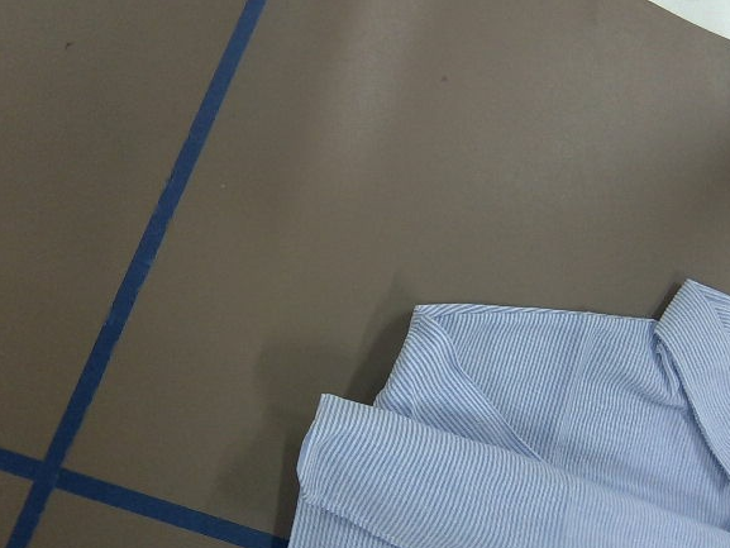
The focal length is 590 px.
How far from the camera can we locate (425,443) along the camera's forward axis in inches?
11.15

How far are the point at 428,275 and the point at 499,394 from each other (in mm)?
80

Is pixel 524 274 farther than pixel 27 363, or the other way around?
pixel 524 274

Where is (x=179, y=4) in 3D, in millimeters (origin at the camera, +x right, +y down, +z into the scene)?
(-105, -152, 335)

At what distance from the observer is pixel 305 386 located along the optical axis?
1.043ft

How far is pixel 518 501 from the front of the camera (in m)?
0.285

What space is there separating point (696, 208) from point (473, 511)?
248 millimetres

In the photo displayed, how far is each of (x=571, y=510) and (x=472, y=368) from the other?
3.51 inches

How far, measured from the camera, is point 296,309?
32.3 cm

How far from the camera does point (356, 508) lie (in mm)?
280

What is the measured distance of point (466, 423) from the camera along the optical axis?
0.321 metres

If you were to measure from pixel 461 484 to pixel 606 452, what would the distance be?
0.112m

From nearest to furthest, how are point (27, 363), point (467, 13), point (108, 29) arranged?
1. point (27, 363)
2. point (108, 29)
3. point (467, 13)

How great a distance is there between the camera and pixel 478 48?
0.369 metres

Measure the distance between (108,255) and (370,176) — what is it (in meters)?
0.149

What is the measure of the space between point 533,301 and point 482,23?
177 mm

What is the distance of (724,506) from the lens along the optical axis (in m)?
0.351

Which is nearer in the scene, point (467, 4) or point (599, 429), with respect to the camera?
point (599, 429)

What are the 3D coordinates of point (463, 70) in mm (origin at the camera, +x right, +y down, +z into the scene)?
(61, -125, 364)

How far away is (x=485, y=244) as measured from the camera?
350 mm

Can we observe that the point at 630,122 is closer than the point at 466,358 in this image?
No

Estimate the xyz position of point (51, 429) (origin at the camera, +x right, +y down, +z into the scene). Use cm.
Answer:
(-15.6, 7.7, 29.0)

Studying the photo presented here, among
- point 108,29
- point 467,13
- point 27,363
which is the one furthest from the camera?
point 467,13
